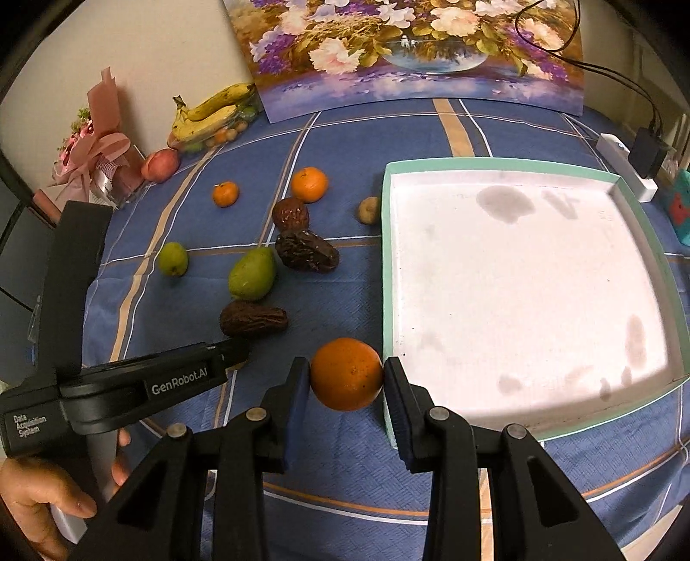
From where this photo was taken, how far away is the point at <399, 317>?
The point at <399, 317> sits about 0.185 meters away.
The dark wrinkled fruit located at <252, 318> or the point at <357, 154>, farther from camera?
My answer is the point at <357, 154>.
Is the point at <456, 439> nearer than 0.1 meters to the camera or not?
Yes
Figure out the depth difference between the point at <513, 357> and the closer point at <296, 425>
Roughly 0.072 meters.
How far is the point at <424, 164> from where the picture was taken?
Looks like 0.215 meters.
How far away does the point at <275, 356> sit from the point where this was shot?
Depth: 0.199 meters.
Any idea how far the point at <424, 164> is from the dark wrinkled fruit located at <252, 318>?
My estimate is 0.201 meters.
